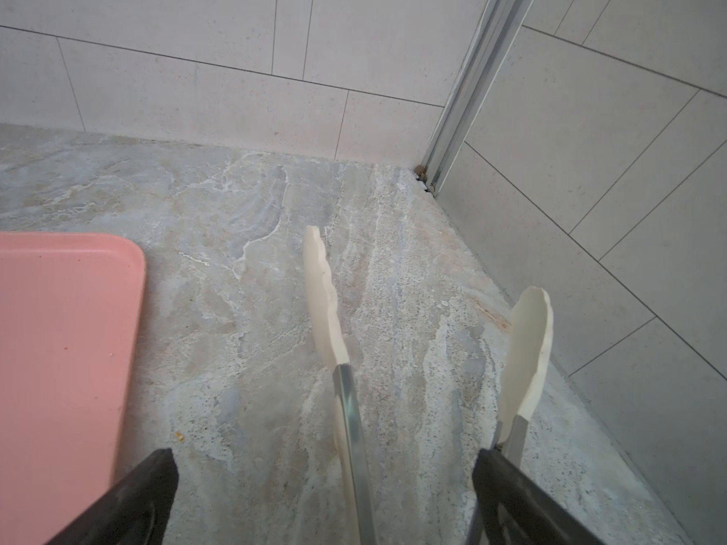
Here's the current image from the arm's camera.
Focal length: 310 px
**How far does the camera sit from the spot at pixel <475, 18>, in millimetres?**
approx. 407 millimetres

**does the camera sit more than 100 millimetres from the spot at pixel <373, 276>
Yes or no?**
yes

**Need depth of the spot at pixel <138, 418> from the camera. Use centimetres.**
approx. 14.0 centimetres

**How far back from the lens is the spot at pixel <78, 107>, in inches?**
approx. 12.4 inches

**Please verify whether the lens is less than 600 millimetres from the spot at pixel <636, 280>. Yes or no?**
yes

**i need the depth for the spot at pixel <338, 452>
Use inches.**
approx. 6.3 inches

